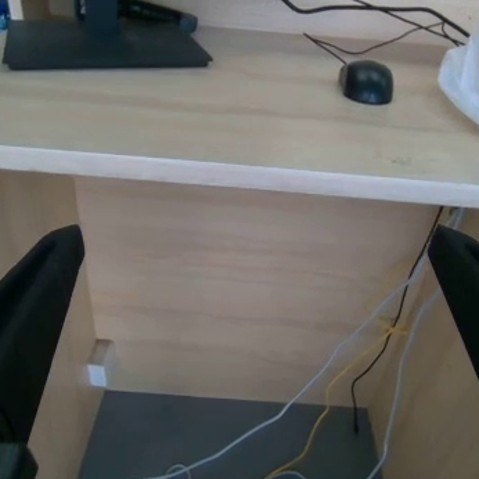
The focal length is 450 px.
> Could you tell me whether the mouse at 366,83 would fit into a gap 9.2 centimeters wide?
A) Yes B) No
A
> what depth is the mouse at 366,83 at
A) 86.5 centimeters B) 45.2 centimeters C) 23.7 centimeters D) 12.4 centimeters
B
